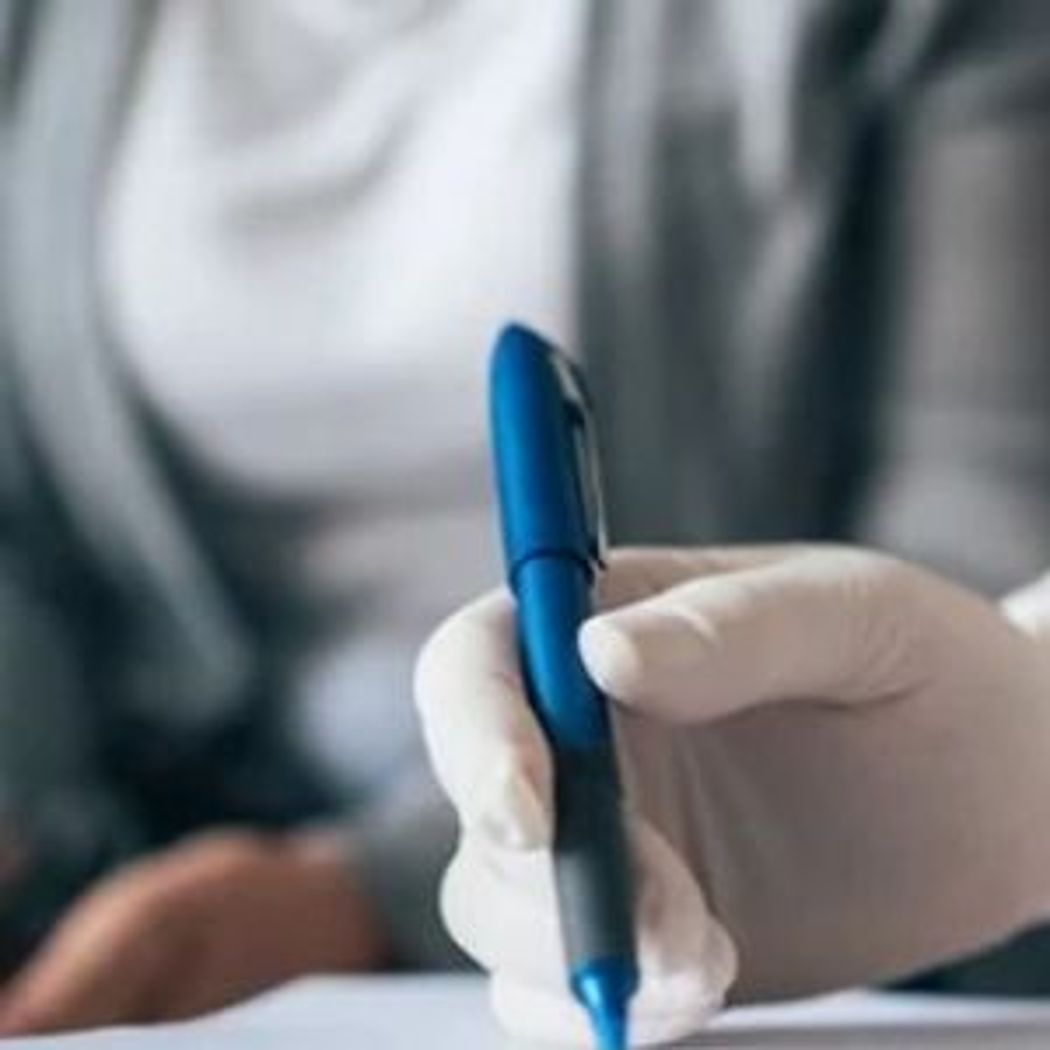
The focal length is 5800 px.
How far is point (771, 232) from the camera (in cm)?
152.6
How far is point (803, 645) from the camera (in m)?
1.043
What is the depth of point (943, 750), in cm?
110.2
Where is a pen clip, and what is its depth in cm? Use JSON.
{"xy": [582, 453], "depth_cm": 102.0}
